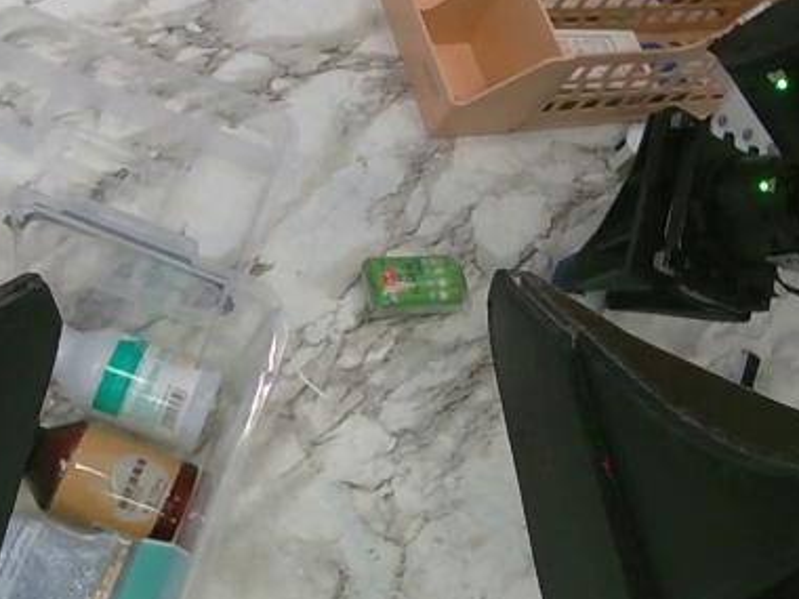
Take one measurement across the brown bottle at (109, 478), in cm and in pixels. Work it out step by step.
Actual size ~ 4.1 cm
Endpoints: (94, 524), (124, 434)
Size in pixels = sqrt((124 - 94)**2 + (524 - 434)**2) = 95 px
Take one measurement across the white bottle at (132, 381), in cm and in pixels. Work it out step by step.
Actual size ~ 4.1 cm
Endpoints: (116, 423), (148, 343)
Size in pixels = sqrt((148 - 116)**2 + (423 - 343)**2) = 86 px
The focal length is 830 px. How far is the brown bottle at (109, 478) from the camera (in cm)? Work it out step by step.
Distance = focal length * actual size / size in pixels = 830 * 4.1 / 95 = 35.8 cm
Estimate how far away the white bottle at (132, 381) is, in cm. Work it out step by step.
Distance = focal length * actual size / size in pixels = 830 * 4.1 / 86 = 39.6 cm
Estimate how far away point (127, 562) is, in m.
0.364
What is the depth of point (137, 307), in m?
0.469
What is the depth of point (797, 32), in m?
0.315
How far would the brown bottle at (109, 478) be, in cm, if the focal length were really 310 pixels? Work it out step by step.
Distance = focal length * actual size / size in pixels = 310 * 4.1 / 95 = 13.4 cm
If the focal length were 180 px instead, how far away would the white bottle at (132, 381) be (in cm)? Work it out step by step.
Distance = focal length * actual size / size in pixels = 180 * 4.1 / 86 = 8.6 cm
